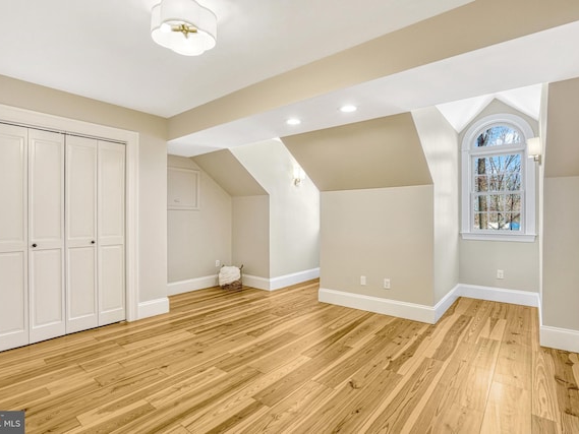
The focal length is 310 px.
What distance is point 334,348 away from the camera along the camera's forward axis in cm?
297

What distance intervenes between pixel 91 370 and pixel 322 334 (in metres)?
2.14

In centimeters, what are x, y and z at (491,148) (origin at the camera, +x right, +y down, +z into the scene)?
(304, -103, 473)

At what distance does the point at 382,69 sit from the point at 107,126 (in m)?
2.97

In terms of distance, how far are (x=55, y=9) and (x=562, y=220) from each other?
4265 mm

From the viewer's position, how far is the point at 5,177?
276 centimetres

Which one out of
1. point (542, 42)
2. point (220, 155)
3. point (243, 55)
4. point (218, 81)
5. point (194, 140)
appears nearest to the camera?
point (542, 42)

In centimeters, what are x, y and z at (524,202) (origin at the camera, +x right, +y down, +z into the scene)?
(335, -20, 451)

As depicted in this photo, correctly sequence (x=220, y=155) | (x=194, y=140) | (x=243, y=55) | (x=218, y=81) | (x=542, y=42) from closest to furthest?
(x=542, y=42) → (x=243, y=55) → (x=218, y=81) → (x=194, y=140) → (x=220, y=155)

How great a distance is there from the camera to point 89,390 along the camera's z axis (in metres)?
2.20

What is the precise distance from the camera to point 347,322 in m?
3.68

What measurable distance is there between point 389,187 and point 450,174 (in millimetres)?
1121

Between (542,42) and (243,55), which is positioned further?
(243,55)

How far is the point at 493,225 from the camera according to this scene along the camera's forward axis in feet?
15.7

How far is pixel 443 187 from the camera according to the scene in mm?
4055

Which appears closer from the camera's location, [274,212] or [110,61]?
[110,61]

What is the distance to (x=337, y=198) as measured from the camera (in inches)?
176

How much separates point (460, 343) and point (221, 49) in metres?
3.45

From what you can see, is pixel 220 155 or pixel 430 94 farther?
pixel 220 155

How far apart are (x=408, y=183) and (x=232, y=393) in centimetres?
298

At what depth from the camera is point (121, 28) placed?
2013mm

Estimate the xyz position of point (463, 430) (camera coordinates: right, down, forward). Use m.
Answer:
(1.03, 1.27, 1.86)

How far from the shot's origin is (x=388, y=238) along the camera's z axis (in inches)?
158
